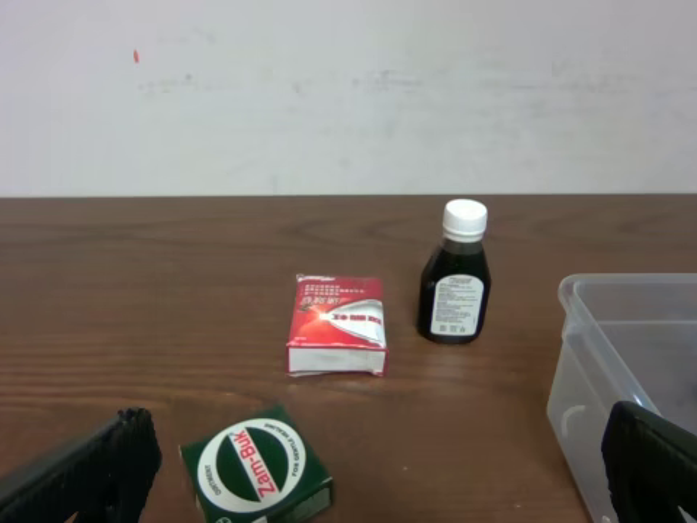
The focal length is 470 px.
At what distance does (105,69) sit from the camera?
524 millimetres

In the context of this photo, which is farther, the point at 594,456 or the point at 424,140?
the point at 424,140

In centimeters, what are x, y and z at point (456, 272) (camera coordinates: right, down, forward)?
(7.8, 0.8, 33.6)

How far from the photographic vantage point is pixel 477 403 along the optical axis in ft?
1.044

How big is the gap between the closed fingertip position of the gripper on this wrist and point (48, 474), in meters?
0.053

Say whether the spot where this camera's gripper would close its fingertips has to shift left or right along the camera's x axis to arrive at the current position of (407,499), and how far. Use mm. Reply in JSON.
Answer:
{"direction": "right", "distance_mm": 29}

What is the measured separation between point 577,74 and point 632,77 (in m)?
0.071

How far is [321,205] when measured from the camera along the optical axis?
58.7cm

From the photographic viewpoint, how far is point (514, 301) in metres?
0.419

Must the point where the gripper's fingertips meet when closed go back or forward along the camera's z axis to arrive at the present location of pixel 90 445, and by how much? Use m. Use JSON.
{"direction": "back", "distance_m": 0.019}

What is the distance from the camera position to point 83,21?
50.0cm

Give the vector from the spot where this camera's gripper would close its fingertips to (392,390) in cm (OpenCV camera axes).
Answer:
(2.8, 5.6, 23.3)

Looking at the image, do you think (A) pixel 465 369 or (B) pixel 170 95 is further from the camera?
(B) pixel 170 95

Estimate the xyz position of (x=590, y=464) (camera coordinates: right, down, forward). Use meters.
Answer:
(0.045, 0.038, 0.085)

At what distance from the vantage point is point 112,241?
504 mm

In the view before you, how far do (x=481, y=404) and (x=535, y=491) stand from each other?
0.218 feet

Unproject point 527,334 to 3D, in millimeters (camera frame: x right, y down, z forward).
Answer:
(147, 60, 379)

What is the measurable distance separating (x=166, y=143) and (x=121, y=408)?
355 millimetres

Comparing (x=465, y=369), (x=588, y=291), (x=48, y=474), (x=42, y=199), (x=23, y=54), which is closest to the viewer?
(x=48, y=474)

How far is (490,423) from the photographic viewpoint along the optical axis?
30.4cm

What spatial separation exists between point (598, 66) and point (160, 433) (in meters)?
0.589

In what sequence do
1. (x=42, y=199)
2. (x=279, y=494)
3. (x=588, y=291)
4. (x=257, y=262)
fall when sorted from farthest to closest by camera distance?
(x=42, y=199) > (x=257, y=262) > (x=588, y=291) > (x=279, y=494)

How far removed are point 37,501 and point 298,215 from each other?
50.5 centimetres

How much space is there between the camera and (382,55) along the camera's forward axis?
52.8 cm

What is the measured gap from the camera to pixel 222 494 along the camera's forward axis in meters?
0.233

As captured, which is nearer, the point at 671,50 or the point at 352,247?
the point at 352,247

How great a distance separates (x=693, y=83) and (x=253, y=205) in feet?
1.845
